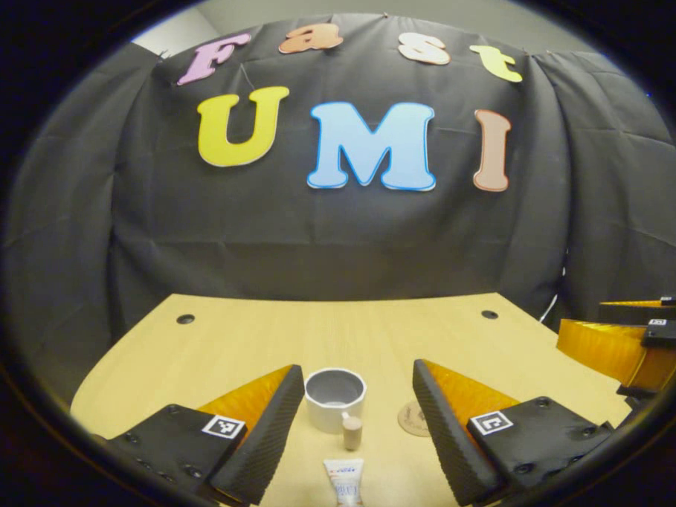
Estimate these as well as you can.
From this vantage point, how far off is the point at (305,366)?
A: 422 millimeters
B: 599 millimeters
A
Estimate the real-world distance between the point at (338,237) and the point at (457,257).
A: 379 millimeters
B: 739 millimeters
A
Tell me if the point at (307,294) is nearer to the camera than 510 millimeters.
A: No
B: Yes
A
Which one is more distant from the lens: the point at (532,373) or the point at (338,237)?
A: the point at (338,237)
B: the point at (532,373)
A
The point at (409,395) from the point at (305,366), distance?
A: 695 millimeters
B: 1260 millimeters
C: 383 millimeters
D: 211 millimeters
D
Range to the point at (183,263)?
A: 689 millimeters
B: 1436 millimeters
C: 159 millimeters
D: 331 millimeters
A
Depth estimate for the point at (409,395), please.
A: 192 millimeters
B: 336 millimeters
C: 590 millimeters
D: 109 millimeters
B
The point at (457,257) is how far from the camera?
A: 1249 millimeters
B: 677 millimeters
B
